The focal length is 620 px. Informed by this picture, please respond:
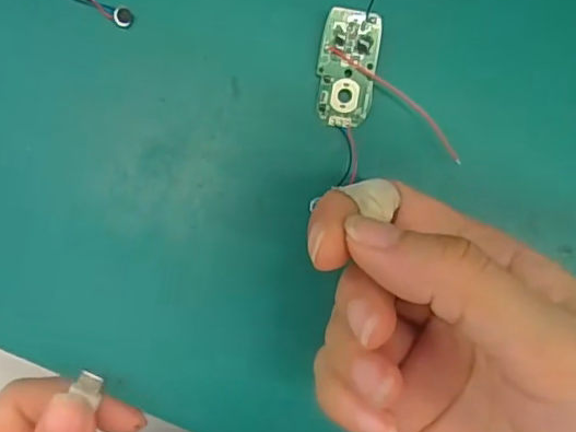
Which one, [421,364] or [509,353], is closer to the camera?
[509,353]

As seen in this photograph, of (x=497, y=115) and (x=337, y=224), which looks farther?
(x=497, y=115)

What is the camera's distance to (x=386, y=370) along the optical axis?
0.162m

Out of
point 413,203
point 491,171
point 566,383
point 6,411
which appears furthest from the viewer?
point 491,171

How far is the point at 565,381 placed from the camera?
5.63 inches

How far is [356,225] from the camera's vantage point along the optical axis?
160 mm

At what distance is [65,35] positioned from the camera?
8.26 inches

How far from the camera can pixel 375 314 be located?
160 millimetres

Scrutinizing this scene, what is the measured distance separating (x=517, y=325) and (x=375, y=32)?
0.109 m

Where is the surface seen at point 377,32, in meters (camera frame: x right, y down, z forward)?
(0.030, -0.061, 0.207)

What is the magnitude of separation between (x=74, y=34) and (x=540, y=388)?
17.8 cm

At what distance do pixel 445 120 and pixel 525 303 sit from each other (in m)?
0.235

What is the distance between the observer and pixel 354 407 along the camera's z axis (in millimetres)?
168

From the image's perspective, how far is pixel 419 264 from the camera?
5.99 inches

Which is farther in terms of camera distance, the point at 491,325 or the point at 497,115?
the point at 497,115

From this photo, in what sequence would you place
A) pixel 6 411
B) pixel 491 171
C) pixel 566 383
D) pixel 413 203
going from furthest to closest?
pixel 491 171, pixel 6 411, pixel 413 203, pixel 566 383

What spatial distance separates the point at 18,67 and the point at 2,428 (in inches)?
4.72

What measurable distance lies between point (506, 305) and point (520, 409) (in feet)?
0.086

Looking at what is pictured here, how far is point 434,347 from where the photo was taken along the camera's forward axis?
18.6cm

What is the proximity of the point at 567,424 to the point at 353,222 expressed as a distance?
0.069m

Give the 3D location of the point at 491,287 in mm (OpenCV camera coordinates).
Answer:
(48, 17, 147)

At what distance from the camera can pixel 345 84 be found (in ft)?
0.692

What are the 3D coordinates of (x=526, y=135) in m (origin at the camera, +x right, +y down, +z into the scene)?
(0.131, -0.044, 0.341)
